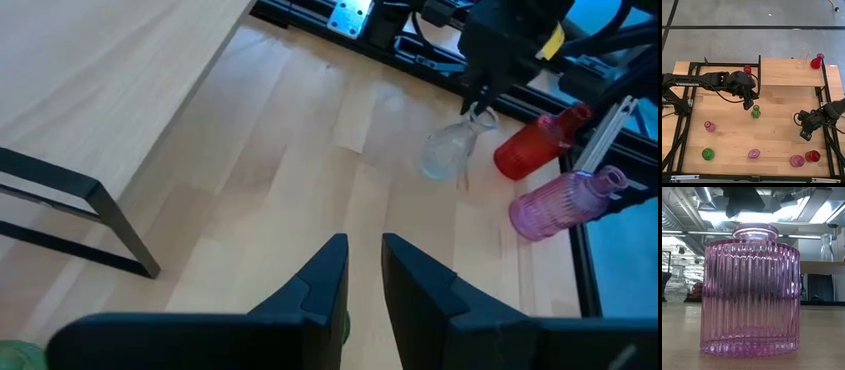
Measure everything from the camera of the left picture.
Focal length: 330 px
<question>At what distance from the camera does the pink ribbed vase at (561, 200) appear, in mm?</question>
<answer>400 millimeters.</answer>
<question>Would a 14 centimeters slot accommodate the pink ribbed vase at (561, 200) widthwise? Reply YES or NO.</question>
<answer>YES.</answer>
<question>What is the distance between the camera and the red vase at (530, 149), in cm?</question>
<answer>45.3 centimeters.</answer>
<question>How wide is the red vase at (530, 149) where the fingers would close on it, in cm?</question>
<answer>5.8 centimeters.</answer>
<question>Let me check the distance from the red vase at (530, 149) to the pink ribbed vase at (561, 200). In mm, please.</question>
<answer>87 millimeters.</answer>
